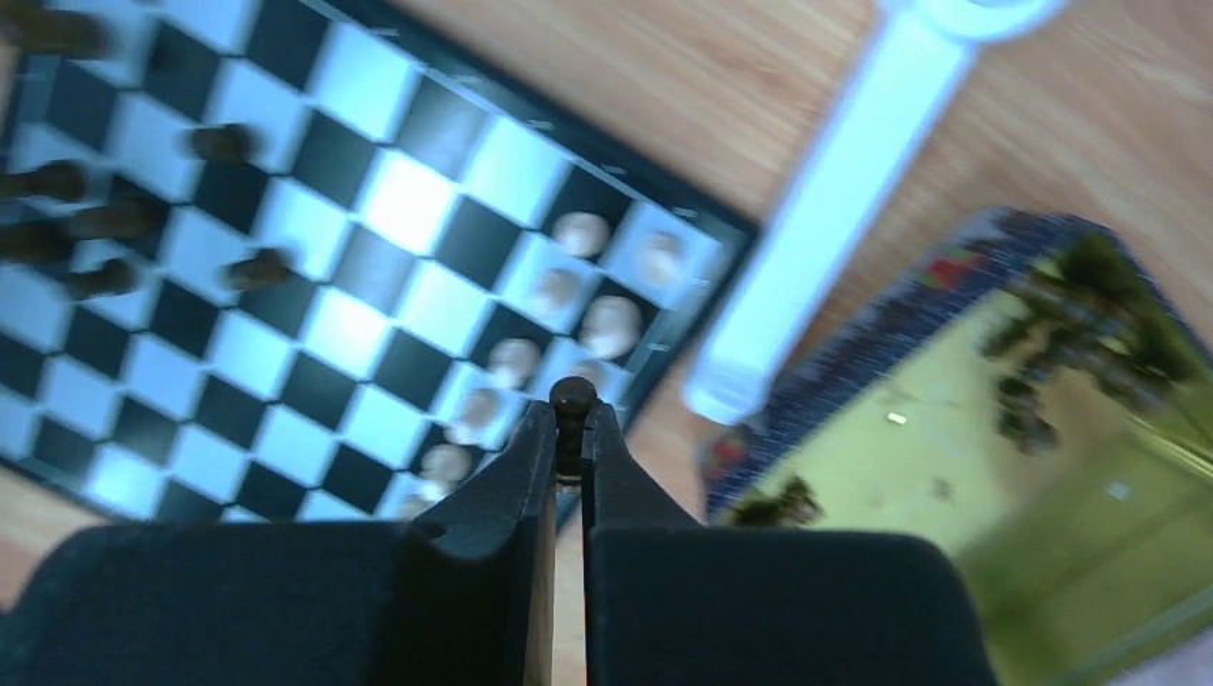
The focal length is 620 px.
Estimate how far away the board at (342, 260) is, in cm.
26.0
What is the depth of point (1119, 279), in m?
0.207
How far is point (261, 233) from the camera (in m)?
0.248
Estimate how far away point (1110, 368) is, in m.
0.241
